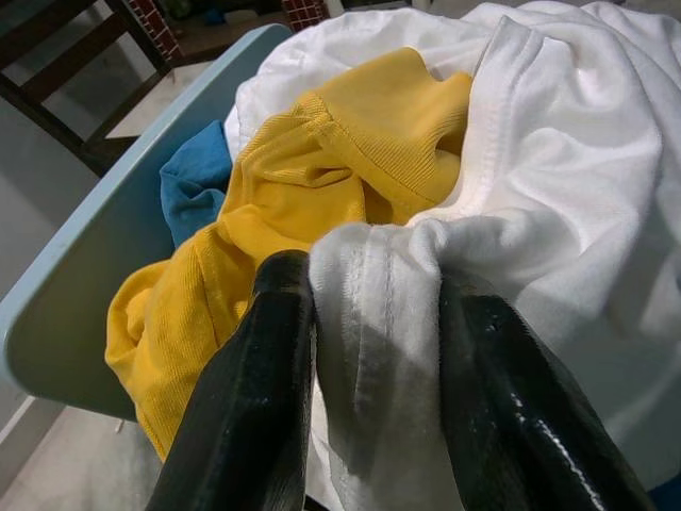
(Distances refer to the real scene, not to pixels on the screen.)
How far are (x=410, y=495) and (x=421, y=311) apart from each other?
3.9 cm

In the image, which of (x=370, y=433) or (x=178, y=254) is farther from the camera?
(x=178, y=254)

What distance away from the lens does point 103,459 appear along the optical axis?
35.88 inches

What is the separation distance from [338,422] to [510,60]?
0.16 meters

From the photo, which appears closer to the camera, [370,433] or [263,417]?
[263,417]

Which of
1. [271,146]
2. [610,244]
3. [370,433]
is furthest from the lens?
[271,146]

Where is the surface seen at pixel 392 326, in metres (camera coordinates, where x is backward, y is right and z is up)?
(-0.077, 0.008, -0.013)

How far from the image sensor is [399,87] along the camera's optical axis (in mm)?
204

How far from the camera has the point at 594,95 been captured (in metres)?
0.16

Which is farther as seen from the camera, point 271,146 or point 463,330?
point 271,146

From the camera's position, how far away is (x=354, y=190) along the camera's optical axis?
7.83 inches

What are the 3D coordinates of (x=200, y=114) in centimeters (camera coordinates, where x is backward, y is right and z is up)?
(-35.0, -11.7, 11.4)

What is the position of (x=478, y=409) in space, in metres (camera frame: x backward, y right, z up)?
(-0.065, 0.020, -0.023)

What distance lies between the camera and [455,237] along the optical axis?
0.09 meters

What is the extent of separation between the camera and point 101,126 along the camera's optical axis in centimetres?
93.5

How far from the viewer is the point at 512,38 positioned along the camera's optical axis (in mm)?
186

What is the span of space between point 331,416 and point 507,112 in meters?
0.13

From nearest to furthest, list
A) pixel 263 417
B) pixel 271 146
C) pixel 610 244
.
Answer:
pixel 263 417 → pixel 610 244 → pixel 271 146

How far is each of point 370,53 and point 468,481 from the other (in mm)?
256

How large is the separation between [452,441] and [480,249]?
0.04 m

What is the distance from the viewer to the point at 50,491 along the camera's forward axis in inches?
35.53

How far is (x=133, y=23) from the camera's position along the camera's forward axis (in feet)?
3.30

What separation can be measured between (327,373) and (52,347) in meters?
0.26
